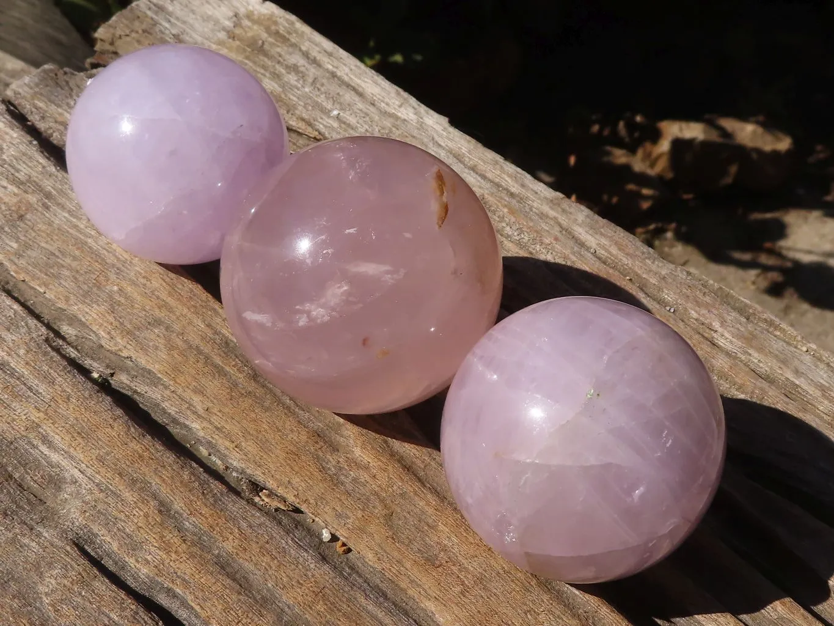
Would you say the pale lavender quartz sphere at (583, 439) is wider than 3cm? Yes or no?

yes

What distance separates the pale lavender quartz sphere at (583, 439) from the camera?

It's about 0.215m away.

